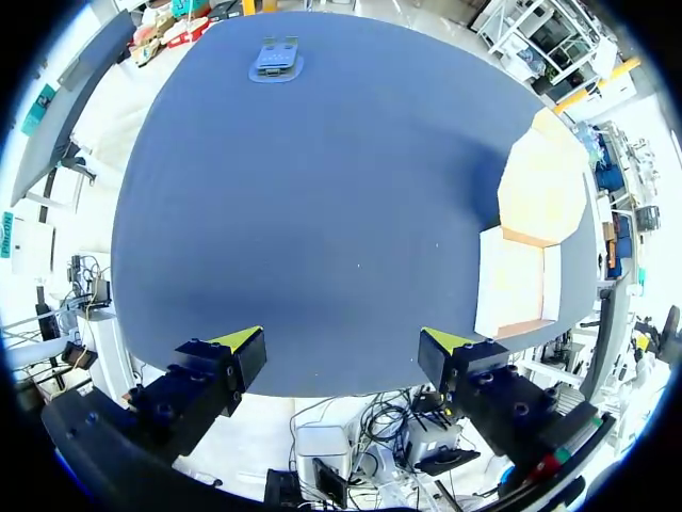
Does the gap between the lens and the spot at 230,275 exceed 10 cm? -> Yes.
What's the spatial distance between the spot at 193,278 and the spot at 338,195? Report lengths in centimeters. Roughly is fine. -> 19 cm or so.
How far is the spot at 438,324 located from the spot at 401,314? Report lengths in centimeters. Roughly is fine. -> Just about 6 cm.
So how far away from us is the spot at 484,264 in this picture? Report lengths in centimeters. Roughly is fine. -> It's roughly 26 cm from the lens.
How far is the spot at 338,195 from me, looking through this camera? Report lengths in centimeters. Roughly is fine. -> Looks like 25 cm.
Looking at this photo, what's the depth of the spot at 438,324? Report lengths in centimeters. Roughly is fine. -> The spot at 438,324 sits about 25 cm away.
the depth at the spot at 193,278? Report lengths in centimeters. Roughly is fine. -> I'd estimate 21 cm.
Does the spot at 250,88 sit beyond the 11 cm mark from the camera? -> Yes.
